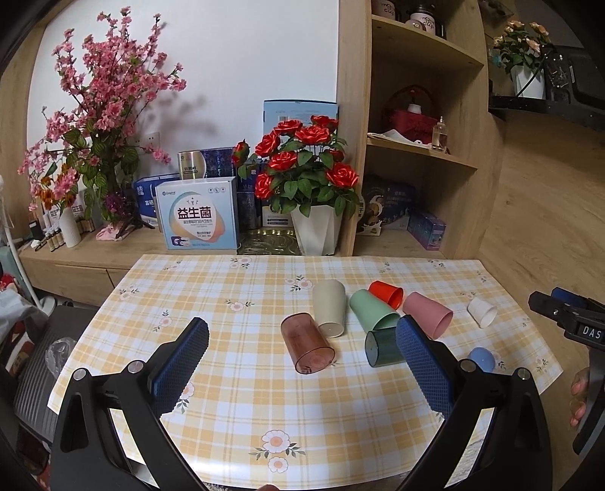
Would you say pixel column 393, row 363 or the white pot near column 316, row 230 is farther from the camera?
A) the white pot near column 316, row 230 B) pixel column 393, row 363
A) the white pot near column 316, row 230
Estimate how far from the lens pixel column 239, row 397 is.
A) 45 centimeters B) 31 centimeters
B) 31 centimeters
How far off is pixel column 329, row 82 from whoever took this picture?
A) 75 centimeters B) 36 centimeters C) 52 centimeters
A) 75 centimeters
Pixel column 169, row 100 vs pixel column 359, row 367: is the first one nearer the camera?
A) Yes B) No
B) No
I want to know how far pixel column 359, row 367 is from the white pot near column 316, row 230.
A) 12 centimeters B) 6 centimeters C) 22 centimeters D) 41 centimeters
D) 41 centimeters
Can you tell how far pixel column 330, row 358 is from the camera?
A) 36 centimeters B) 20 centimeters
A) 36 centimeters
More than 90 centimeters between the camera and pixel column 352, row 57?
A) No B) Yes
A) No
